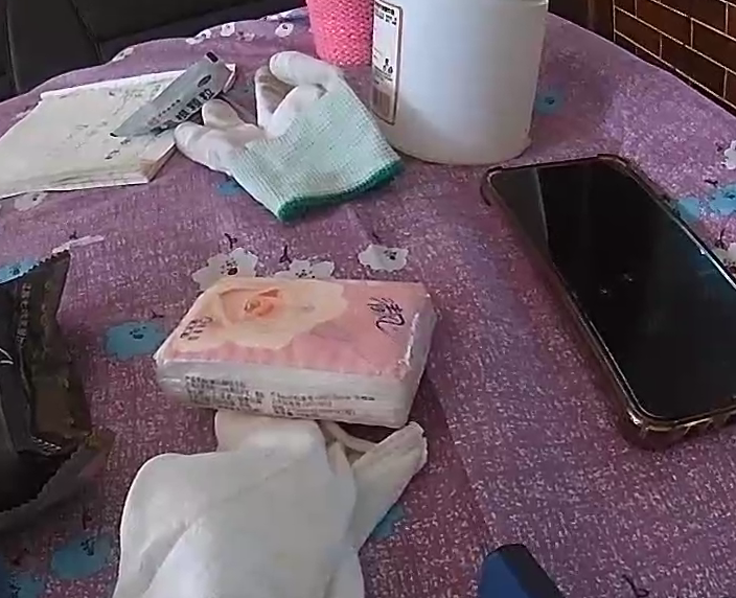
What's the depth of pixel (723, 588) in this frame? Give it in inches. 5.5 inches
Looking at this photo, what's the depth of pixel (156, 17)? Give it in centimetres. 128.5 centimetres
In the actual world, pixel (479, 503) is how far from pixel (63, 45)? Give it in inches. 55.3 inches
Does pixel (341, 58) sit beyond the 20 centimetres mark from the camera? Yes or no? yes
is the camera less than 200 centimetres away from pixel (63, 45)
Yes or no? yes
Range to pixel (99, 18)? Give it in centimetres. 125.2 centimetres
